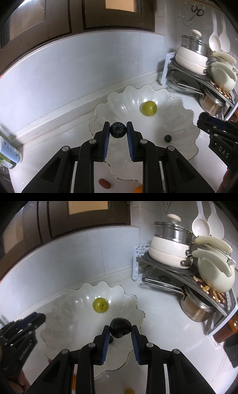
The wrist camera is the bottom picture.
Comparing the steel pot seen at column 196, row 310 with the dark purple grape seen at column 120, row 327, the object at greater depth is the steel pot.
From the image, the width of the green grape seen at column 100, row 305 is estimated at 2 inches.
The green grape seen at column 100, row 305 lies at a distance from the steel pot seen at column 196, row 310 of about 12 inches.
